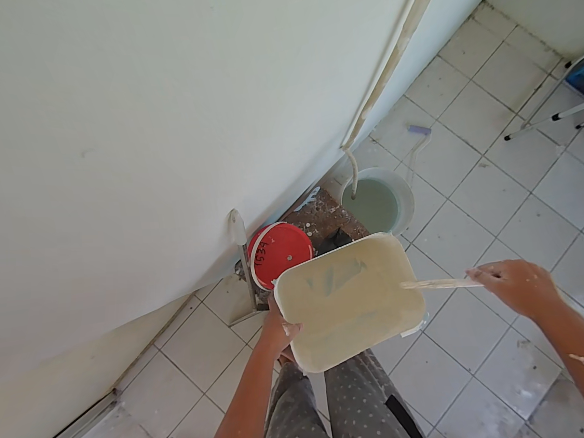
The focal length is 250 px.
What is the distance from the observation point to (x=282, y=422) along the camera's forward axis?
2.115ft

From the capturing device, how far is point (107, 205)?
35.0 centimetres

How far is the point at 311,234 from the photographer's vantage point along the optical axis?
910 millimetres

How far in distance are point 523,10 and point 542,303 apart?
6.417 ft

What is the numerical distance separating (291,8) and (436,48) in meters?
1.206

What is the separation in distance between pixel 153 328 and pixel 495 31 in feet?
7.995

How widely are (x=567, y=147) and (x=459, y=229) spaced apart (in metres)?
0.770

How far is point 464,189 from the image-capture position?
1.317m

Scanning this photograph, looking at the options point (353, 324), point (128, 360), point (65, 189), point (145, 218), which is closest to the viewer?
point (65, 189)

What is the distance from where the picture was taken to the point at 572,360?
0.326 meters

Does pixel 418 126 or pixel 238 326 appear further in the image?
pixel 418 126

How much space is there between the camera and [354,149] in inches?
52.79

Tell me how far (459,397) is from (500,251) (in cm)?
75.6

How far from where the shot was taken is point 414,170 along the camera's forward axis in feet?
4.379

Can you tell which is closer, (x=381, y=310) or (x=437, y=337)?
(x=381, y=310)

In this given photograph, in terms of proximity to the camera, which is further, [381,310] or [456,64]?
[456,64]

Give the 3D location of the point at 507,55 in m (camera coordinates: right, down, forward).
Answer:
(1.244, -0.940, 1.421)

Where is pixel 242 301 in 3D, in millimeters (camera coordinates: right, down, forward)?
(-251, 419, 1257)

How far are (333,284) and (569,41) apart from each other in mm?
1945

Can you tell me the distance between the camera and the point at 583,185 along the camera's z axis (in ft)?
4.418

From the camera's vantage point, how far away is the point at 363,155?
1.348 meters

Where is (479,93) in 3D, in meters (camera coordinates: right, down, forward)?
(1.048, -0.698, 1.376)

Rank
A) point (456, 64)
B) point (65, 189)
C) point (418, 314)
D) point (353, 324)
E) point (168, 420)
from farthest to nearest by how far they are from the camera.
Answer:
point (456, 64)
point (168, 420)
point (353, 324)
point (418, 314)
point (65, 189)
